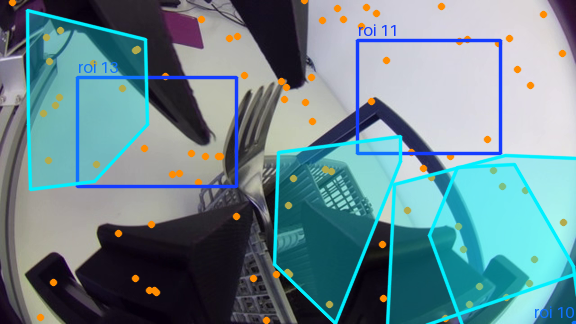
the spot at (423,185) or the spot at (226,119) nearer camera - the spot at (226,119)
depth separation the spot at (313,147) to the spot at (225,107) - 191 millimetres
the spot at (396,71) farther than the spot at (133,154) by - 410 millimetres
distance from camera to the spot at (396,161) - 628 millimetres
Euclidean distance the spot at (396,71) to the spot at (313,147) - 658 millimetres
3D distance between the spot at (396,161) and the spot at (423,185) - 132 millimetres
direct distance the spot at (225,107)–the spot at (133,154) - 196 millimetres
